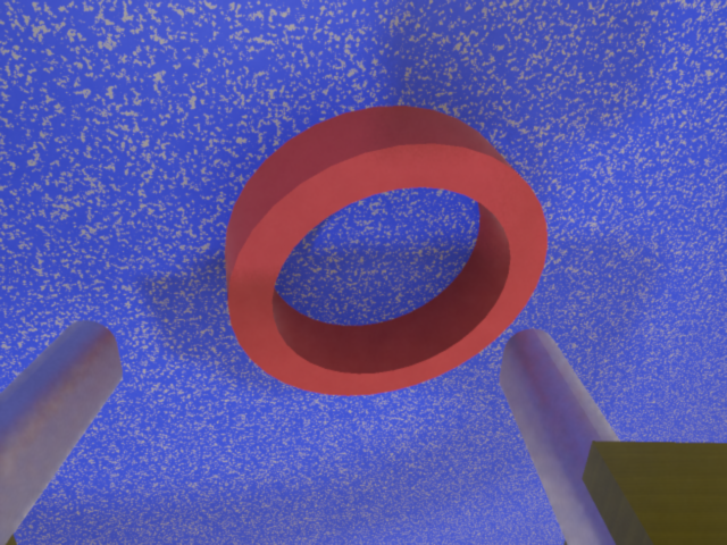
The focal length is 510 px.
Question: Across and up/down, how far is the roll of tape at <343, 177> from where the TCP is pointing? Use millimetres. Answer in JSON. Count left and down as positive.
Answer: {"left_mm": -9, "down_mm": -45}

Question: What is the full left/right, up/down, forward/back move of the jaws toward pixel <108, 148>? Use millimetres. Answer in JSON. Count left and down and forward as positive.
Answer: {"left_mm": 53, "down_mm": -50, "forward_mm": 23}

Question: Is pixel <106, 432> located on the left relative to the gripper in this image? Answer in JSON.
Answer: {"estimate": true}

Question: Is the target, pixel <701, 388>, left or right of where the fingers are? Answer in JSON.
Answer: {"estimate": "right"}

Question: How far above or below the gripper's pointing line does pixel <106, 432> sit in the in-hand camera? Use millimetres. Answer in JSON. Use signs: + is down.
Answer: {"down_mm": 67}

